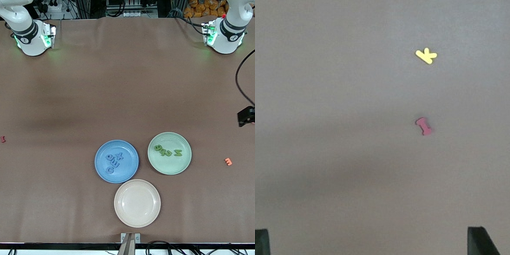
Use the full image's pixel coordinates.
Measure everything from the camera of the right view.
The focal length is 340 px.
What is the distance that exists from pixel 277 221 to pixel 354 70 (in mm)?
324

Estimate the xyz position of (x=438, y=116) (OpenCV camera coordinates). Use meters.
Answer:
(0.101, -0.020, 0.603)

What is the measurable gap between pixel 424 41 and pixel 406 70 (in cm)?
6.1

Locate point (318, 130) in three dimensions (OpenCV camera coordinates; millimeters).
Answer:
(-117, 5, 621)

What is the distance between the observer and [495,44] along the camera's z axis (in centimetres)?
57.7

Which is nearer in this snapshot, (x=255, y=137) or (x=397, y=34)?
(x=397, y=34)

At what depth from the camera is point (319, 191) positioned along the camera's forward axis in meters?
0.639

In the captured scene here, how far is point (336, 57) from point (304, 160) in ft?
0.654

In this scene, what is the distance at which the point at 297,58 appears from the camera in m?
0.602

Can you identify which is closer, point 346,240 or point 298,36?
point 298,36

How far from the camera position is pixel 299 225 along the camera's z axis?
65.2 cm

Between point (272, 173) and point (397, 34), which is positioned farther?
point (272, 173)

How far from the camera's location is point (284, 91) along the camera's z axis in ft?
2.010

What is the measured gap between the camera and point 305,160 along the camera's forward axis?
0.631 metres

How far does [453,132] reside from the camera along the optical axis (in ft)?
1.989

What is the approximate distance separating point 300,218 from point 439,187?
269 millimetres

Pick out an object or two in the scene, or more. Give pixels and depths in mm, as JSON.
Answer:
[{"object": "tiny dark red foam letter", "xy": [424, 127], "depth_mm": 608}]

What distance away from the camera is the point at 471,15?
0.571 m
